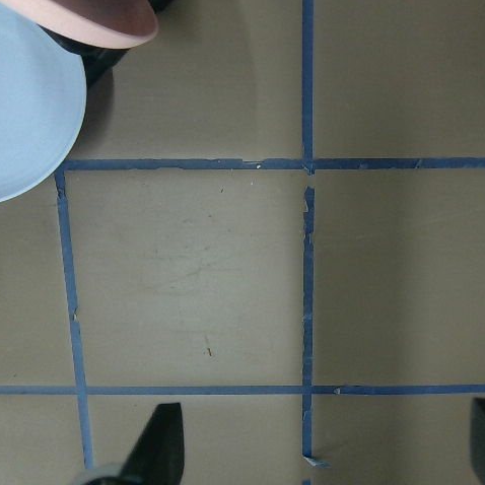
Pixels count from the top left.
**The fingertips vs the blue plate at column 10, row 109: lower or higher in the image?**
lower

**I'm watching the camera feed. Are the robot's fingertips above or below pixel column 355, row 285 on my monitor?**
below

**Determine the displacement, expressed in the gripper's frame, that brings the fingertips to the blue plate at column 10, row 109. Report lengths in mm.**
left: 261, then up: 147, then forward: 276

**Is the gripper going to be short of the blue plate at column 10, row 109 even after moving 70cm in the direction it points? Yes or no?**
no

